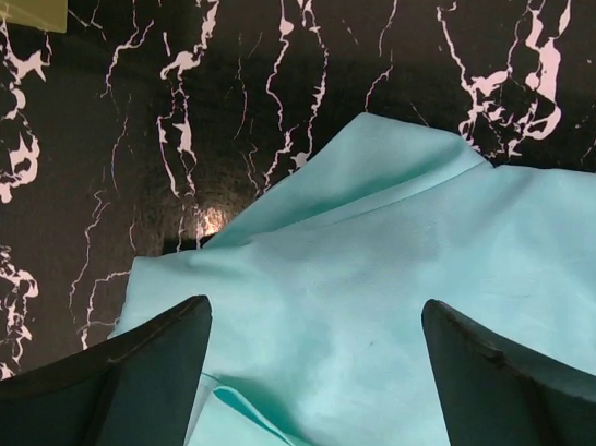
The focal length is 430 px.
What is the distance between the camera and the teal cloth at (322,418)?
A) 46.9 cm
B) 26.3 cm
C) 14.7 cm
B)
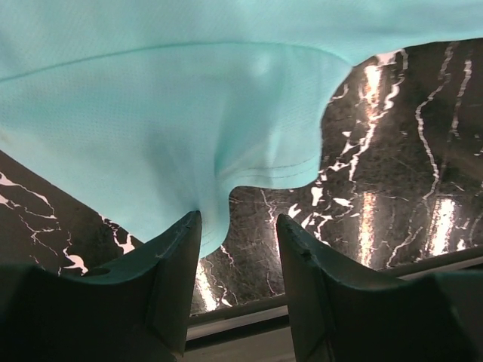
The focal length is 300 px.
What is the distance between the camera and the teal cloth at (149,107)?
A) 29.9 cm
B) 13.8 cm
B)
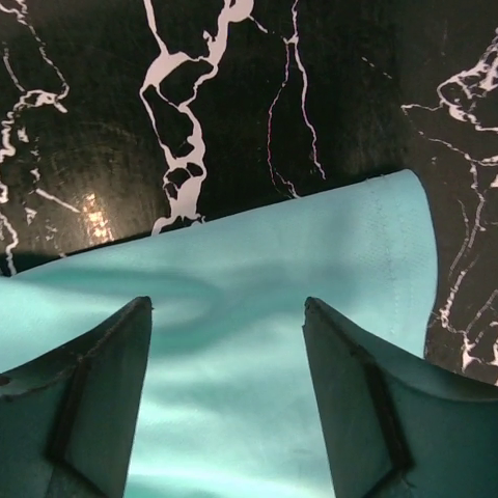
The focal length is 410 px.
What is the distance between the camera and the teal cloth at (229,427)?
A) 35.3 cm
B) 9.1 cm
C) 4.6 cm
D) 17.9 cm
D)
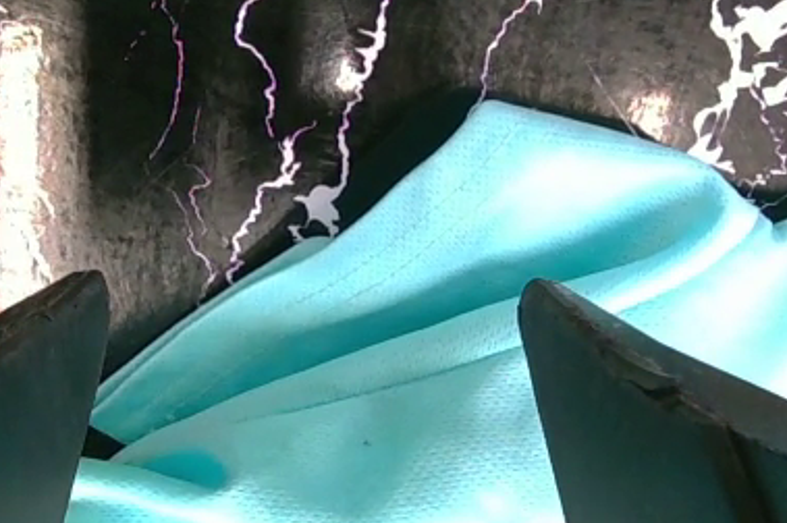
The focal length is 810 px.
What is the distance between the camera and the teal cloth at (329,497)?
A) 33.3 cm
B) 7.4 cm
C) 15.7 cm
C)
